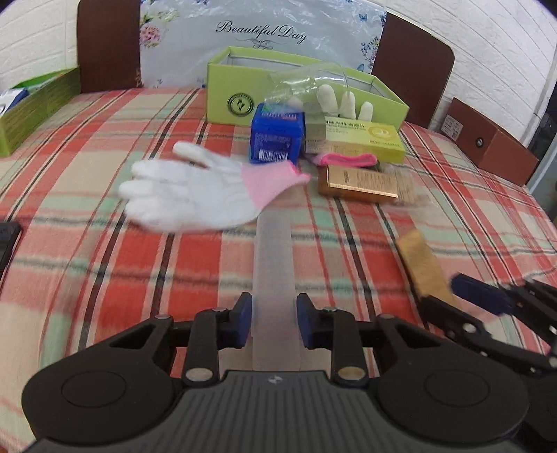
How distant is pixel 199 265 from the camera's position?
0.590ft

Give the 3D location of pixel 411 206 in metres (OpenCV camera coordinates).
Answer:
(0.166, -0.036, 0.281)

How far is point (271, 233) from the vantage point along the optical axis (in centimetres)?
20.0

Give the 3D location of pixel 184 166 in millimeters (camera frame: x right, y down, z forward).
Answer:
(-88, -68, 234)

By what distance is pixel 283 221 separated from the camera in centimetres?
21.5

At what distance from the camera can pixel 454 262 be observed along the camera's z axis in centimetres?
23.2

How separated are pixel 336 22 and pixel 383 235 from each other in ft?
1.41

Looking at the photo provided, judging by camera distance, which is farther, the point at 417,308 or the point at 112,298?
the point at 417,308

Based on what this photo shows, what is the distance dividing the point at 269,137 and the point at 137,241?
0.526ft

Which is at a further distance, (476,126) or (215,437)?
(476,126)

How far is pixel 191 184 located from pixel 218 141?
99 mm

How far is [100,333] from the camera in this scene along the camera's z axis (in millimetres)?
130

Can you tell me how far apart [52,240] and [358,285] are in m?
0.26

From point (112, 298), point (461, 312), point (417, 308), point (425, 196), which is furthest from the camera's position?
point (425, 196)

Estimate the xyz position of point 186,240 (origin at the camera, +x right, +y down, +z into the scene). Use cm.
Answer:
(-6.8, 0.3, 19.2)

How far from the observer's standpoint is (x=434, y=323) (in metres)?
0.15

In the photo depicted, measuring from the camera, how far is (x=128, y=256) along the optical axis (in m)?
0.17

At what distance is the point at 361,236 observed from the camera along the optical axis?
0.751 feet

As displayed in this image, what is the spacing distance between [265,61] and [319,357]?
447mm

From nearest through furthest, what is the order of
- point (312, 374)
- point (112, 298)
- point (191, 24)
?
point (312, 374) → point (112, 298) → point (191, 24)

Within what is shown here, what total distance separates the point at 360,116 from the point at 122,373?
0.35 m

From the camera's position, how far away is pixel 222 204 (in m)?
0.22

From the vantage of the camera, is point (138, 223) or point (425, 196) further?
point (425, 196)
